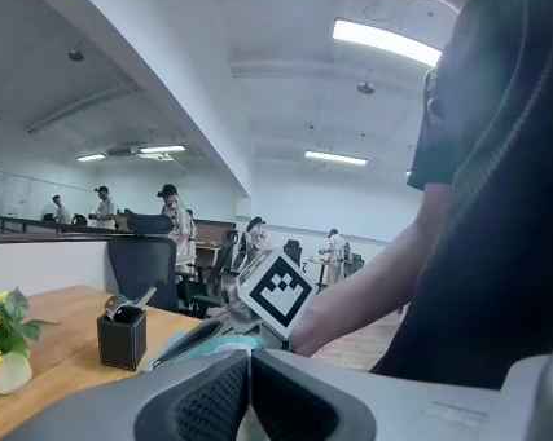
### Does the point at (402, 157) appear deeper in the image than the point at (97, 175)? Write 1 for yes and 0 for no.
0

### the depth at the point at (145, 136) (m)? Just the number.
3.69

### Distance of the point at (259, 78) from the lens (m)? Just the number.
2.37

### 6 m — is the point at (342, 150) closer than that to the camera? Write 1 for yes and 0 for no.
1

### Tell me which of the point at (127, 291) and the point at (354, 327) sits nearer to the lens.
point at (354, 327)

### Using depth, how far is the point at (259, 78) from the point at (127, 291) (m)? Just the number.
2.82

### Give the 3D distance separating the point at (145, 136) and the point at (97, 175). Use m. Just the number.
2.12

